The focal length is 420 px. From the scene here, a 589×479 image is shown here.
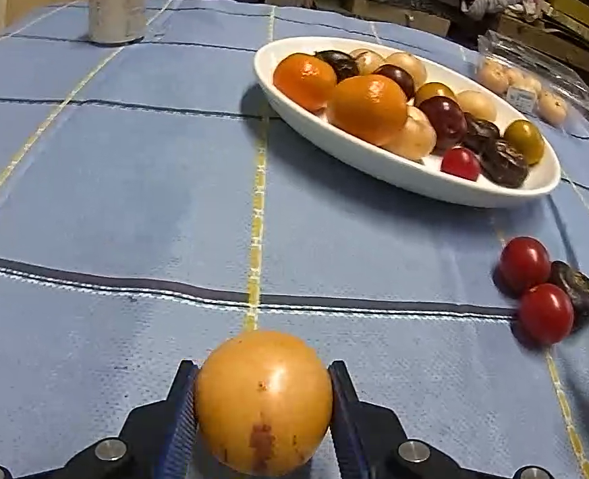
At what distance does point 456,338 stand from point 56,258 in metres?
0.193

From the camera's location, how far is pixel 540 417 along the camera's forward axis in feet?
0.518

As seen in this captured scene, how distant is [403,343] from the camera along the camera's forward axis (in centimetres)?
17.6

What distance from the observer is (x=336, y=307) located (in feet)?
0.603

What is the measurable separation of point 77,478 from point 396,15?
1491 mm

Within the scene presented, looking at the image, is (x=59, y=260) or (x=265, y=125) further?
(x=265, y=125)

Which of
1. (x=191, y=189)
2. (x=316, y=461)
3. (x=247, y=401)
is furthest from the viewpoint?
(x=191, y=189)

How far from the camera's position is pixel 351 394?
3.82 inches

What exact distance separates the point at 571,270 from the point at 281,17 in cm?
51.0

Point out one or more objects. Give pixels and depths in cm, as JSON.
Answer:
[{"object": "round table", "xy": [100, 186], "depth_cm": 21.3}, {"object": "can", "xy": [119, 4], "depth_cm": 35.3}]

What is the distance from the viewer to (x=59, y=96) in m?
0.284

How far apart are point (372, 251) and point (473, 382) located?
0.085 meters

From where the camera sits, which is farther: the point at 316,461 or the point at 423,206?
the point at 423,206

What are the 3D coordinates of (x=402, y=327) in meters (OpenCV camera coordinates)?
(0.050, 0.040, 0.182)

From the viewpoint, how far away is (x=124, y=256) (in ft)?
0.592

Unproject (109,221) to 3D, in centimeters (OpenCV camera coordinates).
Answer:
(-9.3, -1.0, 19.5)

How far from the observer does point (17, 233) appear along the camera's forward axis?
0.177 m

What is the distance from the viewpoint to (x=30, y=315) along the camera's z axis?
0.482 ft
